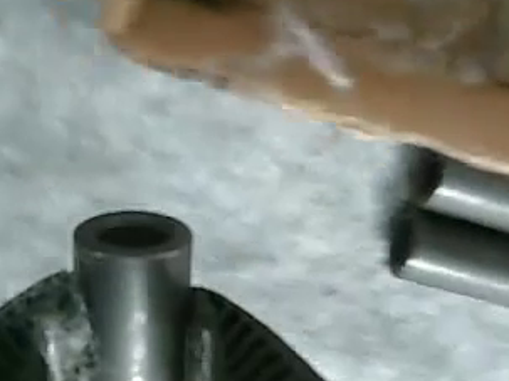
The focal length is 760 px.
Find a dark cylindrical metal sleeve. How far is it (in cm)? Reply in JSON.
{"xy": [131, 255], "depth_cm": 11.0}
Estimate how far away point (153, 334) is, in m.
0.114
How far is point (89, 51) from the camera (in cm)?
17.5
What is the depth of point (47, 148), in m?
0.184
